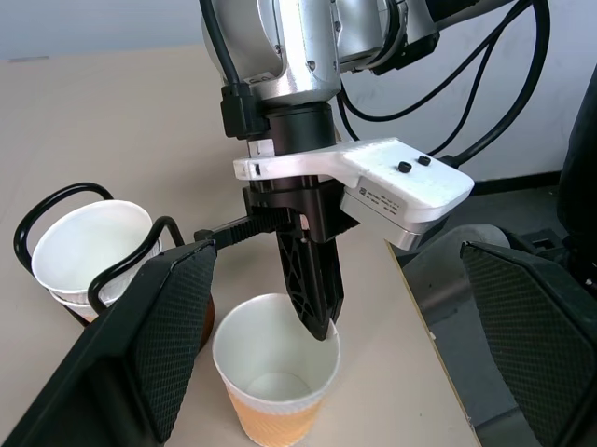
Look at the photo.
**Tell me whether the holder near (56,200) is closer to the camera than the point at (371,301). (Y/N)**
Y

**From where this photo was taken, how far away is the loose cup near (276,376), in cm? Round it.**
27 cm

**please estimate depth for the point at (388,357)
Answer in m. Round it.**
0.29 m

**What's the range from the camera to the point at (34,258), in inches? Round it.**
9 in

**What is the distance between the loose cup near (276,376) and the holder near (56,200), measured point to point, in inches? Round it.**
8 in

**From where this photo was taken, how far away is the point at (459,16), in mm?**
241 mm

